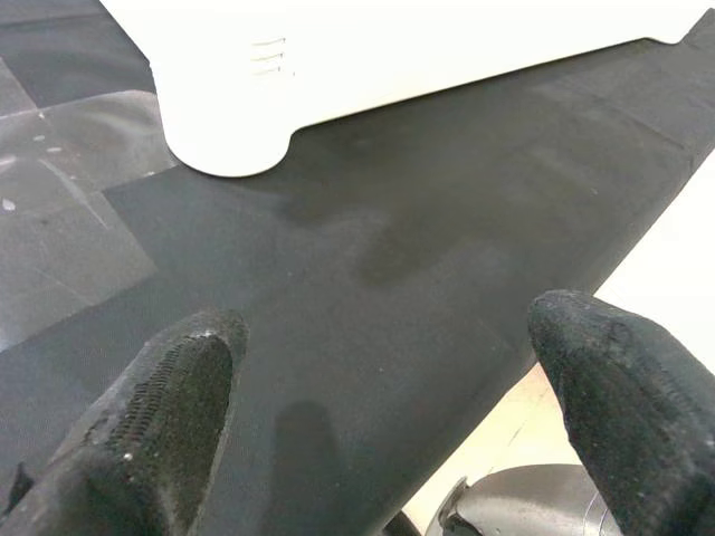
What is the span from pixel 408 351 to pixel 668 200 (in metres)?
0.23

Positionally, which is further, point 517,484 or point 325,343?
point 517,484

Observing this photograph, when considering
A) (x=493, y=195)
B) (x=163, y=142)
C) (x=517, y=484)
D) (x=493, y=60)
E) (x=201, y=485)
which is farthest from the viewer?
(x=517, y=484)

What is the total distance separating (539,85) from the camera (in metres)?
0.33

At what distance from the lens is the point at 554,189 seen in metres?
0.26

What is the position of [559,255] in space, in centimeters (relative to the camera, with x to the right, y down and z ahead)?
(10.0, -0.6, 22.7)

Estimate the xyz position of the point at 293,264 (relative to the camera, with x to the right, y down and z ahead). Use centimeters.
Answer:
(-2.6, -0.1, 17.9)

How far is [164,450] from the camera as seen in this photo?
0.06 m

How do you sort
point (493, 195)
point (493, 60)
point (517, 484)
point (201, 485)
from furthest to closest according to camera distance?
point (517, 484) → point (493, 60) → point (493, 195) → point (201, 485)

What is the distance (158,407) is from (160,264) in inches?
4.28

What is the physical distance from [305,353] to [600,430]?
4.02 inches

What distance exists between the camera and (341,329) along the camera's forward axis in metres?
0.17

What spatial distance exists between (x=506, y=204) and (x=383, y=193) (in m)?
0.07

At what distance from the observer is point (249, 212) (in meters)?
0.19

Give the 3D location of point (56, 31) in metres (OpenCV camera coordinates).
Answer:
(-0.154, -0.120, 0.230)

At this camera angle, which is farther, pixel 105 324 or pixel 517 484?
pixel 517 484

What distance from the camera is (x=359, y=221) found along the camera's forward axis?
0.665 feet

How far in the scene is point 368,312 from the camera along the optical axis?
17.5cm

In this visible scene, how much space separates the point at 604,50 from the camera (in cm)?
40.4

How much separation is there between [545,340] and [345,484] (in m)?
0.08

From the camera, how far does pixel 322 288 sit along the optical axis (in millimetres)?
175

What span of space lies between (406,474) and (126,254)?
0.12 metres

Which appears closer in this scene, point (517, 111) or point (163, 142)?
point (163, 142)
